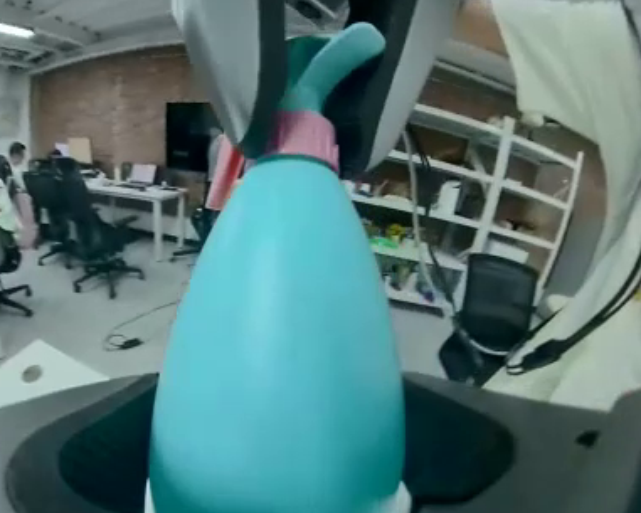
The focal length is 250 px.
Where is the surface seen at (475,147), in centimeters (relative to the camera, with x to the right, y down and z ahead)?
(175.0, -118.3, 257.2)

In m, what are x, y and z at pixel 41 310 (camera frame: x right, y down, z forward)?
(-2.323, 0.484, 1.335)

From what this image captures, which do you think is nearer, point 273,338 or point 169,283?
point 273,338

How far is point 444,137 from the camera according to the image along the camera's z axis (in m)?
2.58

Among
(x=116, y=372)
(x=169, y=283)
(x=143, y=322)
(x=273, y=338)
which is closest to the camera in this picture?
(x=273, y=338)

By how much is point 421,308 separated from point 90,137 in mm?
4925

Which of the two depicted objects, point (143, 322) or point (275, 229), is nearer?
point (275, 229)

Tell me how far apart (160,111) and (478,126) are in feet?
11.24

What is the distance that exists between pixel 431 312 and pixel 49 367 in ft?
10.38

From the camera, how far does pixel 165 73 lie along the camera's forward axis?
2.29m

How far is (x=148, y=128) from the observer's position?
8.236 feet

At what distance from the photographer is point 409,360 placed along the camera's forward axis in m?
2.04

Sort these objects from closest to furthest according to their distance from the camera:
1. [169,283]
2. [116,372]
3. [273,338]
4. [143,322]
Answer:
[273,338] → [116,372] → [143,322] → [169,283]

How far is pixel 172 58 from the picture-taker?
7.340 ft

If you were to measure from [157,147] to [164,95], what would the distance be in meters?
0.67

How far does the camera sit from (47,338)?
1162mm

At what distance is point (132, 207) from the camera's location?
9.043 feet

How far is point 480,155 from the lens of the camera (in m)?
2.59

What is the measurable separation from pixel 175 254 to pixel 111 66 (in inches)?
109.13

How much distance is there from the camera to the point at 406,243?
9.136 ft

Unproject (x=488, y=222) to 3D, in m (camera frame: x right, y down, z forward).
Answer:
(1.720, -0.331, 2.433)

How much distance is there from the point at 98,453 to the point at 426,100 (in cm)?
324.4

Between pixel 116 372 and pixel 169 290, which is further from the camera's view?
pixel 169 290
